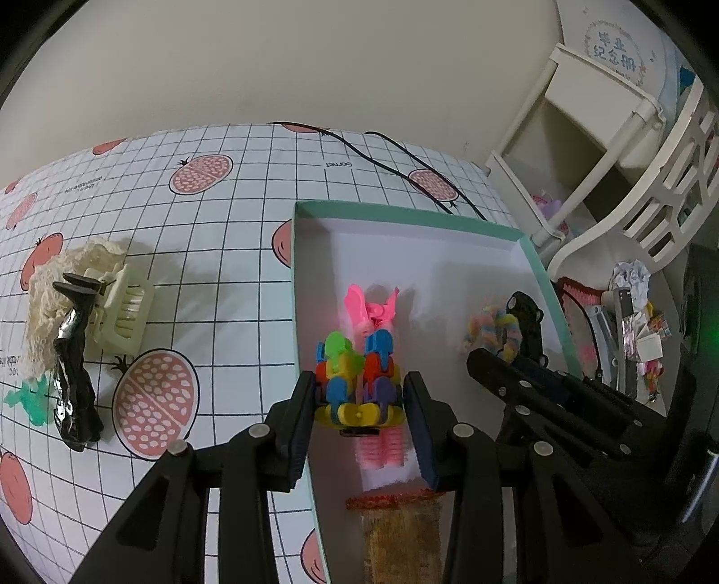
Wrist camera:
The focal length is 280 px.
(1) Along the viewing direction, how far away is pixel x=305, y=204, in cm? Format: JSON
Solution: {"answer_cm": 18.5}
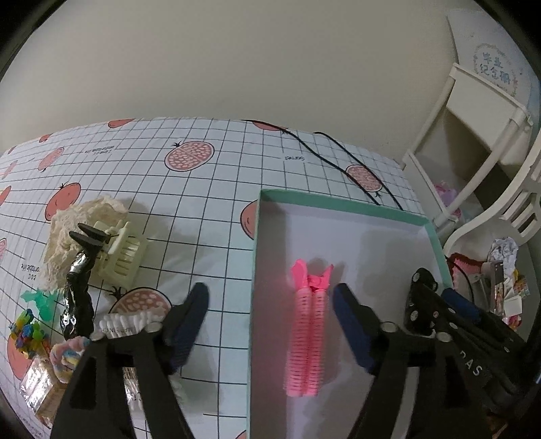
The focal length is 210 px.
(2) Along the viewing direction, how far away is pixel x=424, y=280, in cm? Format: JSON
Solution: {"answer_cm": 17.3}
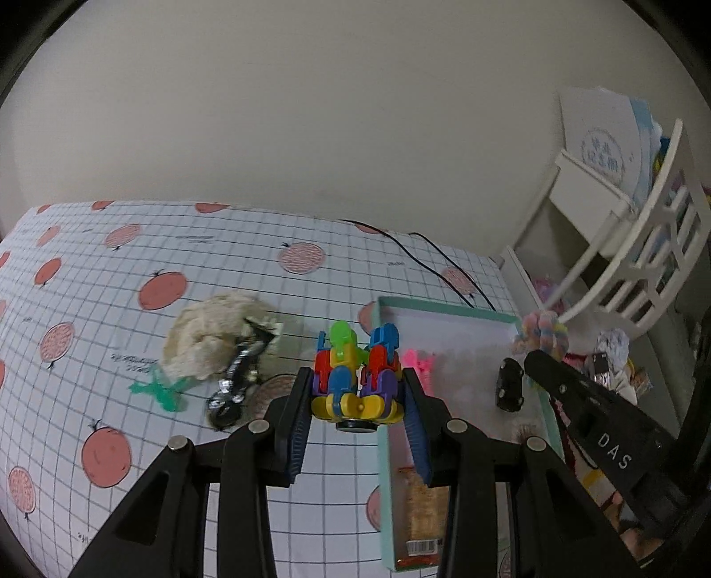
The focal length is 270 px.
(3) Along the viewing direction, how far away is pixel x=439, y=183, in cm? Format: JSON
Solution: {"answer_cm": 48.3}
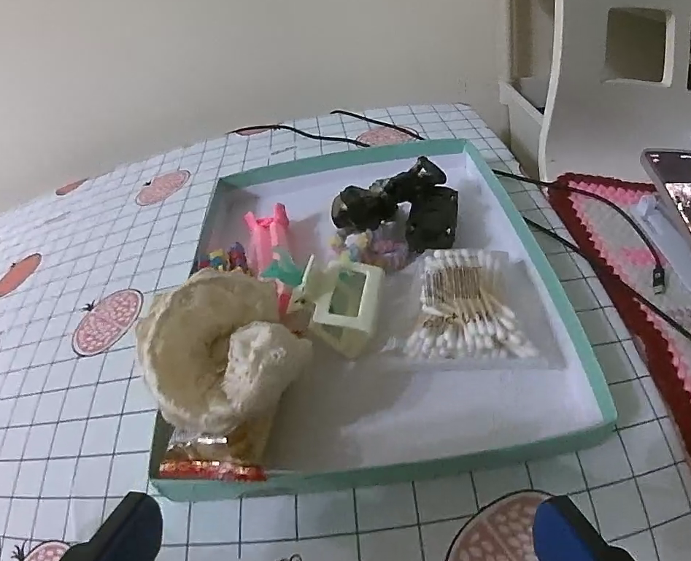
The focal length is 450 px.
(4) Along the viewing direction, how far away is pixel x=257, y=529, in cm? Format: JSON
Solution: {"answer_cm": 19.4}
